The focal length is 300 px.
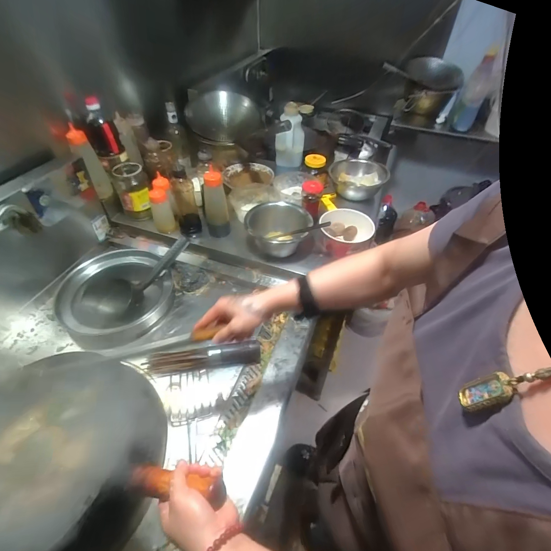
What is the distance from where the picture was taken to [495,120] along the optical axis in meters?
1.431

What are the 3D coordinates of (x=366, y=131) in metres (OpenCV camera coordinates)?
(0.547, -0.867, 1.834)

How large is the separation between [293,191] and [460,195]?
131.7cm

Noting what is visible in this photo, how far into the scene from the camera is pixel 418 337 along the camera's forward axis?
300 mm

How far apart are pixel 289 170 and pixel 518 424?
3.486 feet

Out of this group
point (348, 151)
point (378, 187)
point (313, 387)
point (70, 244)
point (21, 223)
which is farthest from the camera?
point (348, 151)

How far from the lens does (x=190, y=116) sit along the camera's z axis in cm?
125.5

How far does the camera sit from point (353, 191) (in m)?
1.099

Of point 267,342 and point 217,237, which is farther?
point 217,237

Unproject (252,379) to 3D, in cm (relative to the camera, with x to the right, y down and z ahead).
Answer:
(-5.5, 25.6, 74.7)

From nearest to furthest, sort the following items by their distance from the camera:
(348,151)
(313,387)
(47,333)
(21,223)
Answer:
(21,223), (47,333), (313,387), (348,151)

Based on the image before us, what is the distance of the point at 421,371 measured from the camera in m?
0.280

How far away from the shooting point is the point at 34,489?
52.4 centimetres

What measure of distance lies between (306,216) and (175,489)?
724 mm

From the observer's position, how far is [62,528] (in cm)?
50.6

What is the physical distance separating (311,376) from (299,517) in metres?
0.506

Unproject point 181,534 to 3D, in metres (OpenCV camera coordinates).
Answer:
(-0.101, 0.279, 0.328)

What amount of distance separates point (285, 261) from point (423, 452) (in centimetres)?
68.7

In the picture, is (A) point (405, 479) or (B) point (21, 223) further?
(B) point (21, 223)

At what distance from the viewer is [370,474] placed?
31.4 cm

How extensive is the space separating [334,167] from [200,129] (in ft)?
1.903

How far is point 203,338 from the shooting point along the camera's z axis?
53.9 cm

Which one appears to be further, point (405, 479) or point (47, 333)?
point (47, 333)
